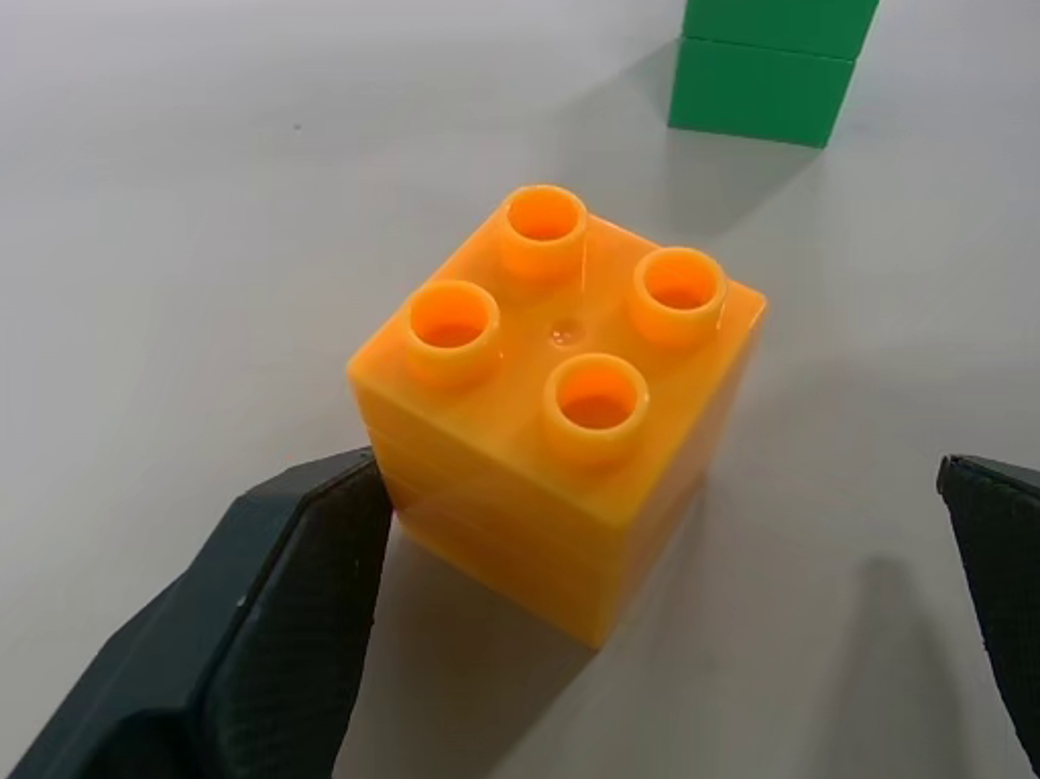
Q: Next: overall length of the green cube at (733, 90). Measure in inches.
A: 1.2 inches
Q: Tell me the distance from the viewpoint to the green cube at (733, 90).
[A] 5.7 inches [B] 24.3 inches [C] 11.8 inches
A: A
Q: What's the depth to the orange-yellow cube at (544, 395)?
[A] 6.1 inches [B] 12.7 inches [C] 26.8 inches [D] 2.9 inches
A: D
